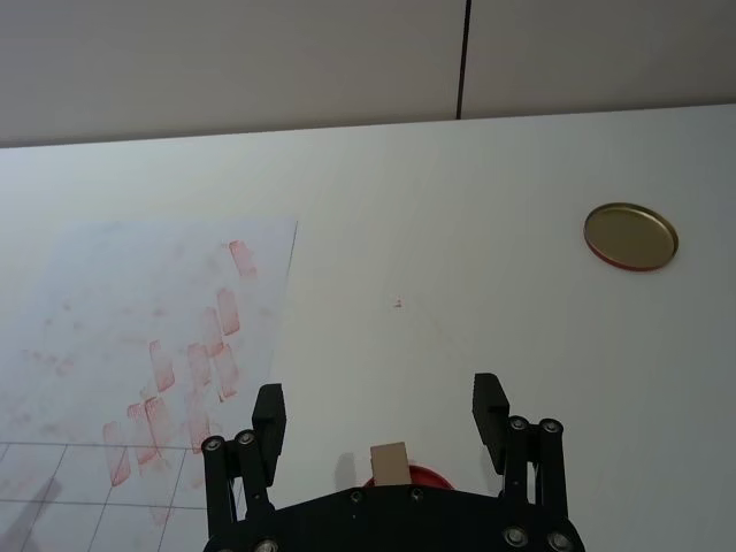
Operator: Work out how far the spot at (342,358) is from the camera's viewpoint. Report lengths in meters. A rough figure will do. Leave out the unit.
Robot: 0.31
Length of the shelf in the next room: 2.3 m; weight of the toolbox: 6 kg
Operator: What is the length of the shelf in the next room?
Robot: The shelf in the next room is 2.3 m long.
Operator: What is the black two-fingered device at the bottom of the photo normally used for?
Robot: Gripping and picking up objects
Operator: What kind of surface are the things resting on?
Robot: A plain white tabletop
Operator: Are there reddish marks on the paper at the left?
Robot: Yes, there are several
